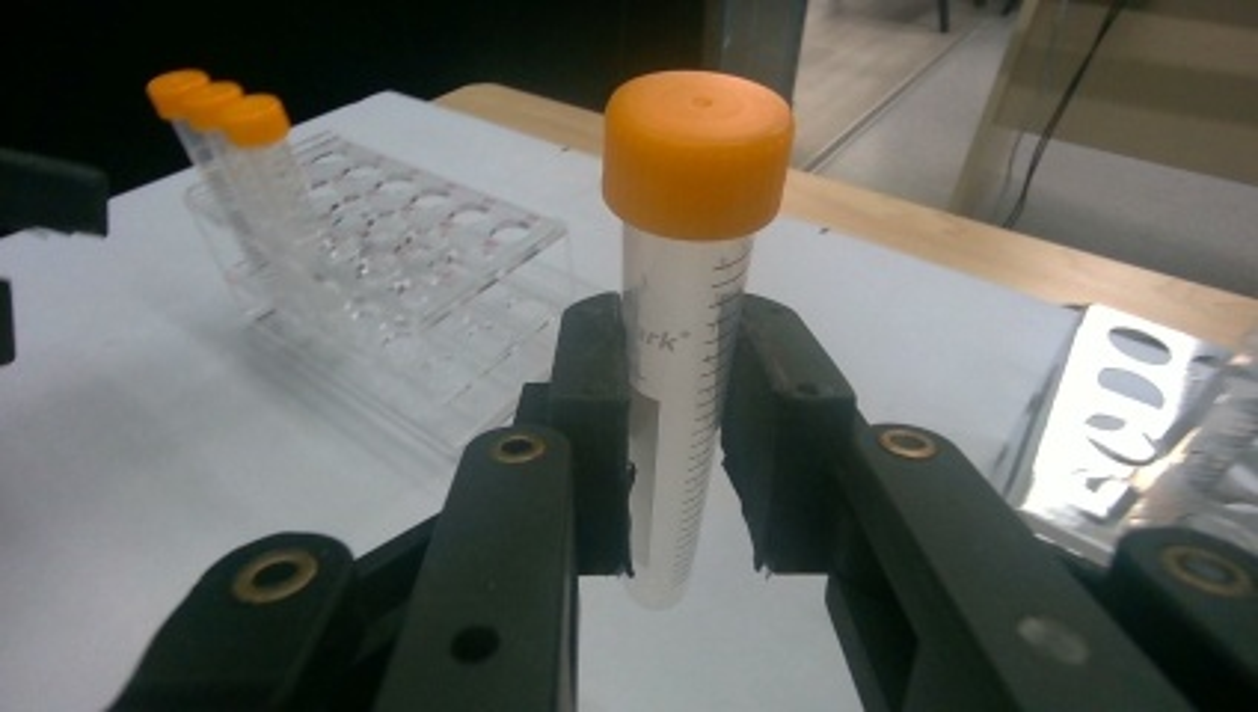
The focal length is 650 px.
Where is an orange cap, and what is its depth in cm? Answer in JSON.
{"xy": [701, 126], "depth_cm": 5.9}
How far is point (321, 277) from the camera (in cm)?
24.4
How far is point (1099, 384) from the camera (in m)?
0.190
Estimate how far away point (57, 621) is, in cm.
21.3
